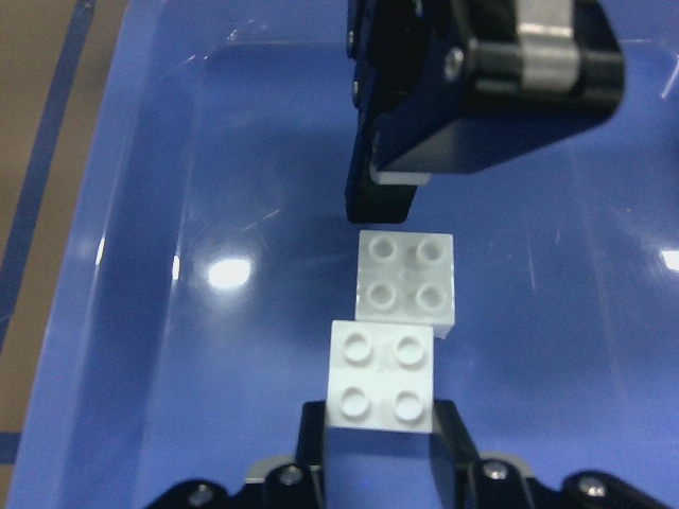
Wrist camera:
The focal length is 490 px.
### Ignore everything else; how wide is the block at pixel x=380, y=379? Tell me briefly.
Just about 31 millimetres.

